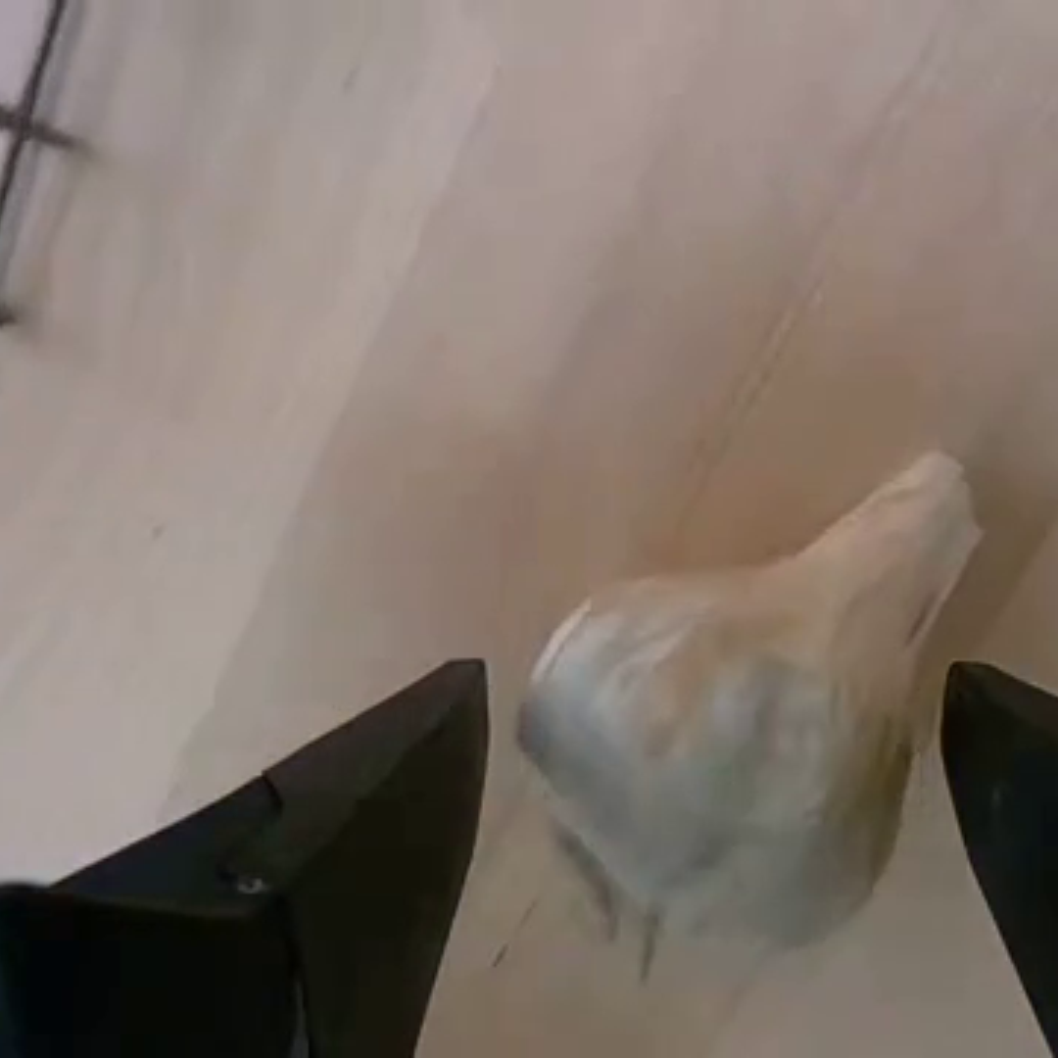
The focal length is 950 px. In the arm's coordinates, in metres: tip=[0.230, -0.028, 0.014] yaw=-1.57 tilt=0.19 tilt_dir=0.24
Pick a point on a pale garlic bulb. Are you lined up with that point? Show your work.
Pale garlic bulb: at (739, 721)
Going straight down, the gripper lands at: (687, 704)
Gap right in the image ~ 0.005 m
Gap up in the image ~ 0.001 m
Image right, in the arm's axes = (cos(yaw), sin(yaw)) = (cos(-1.57), sin(-1.57)) = (0.001, -1.000)
Image up, in the arm's axes = (-sin(yaw), cos(yaw)) = (1.000, 0.001)
Move = gap right * image right + gap up * image up = 0.005 * (0.001, -1.000) + 0.001 * (1.000, 0.001) = (0.001, -0.005) m
Target = tip + move = (0.230, -0.028) + (0.001, -0.005) = (0.231, -0.033) m
Length of the move = sqrt(0.001**2 + (-0.005)**2) = 0.005 m
Lined up (within 0.02 m)? 0.005 < 0.02, so yes
